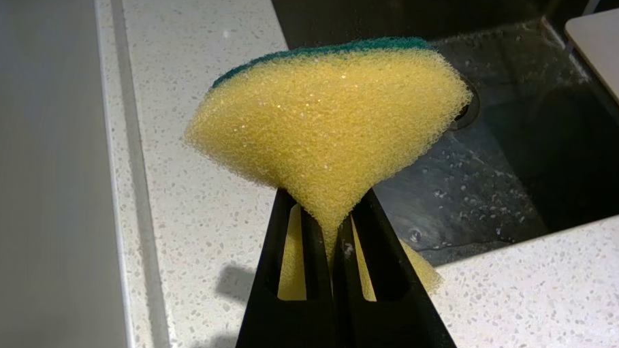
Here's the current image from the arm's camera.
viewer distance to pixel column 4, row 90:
7.5 inches
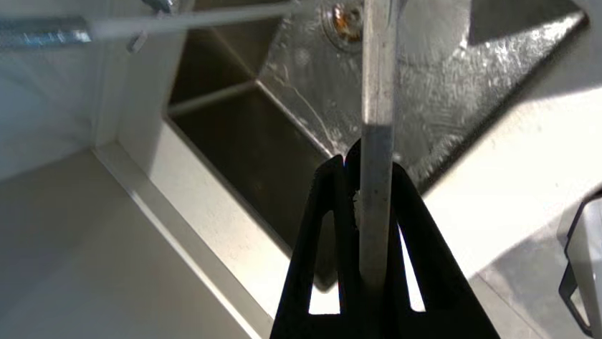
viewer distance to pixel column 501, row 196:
17.2 inches
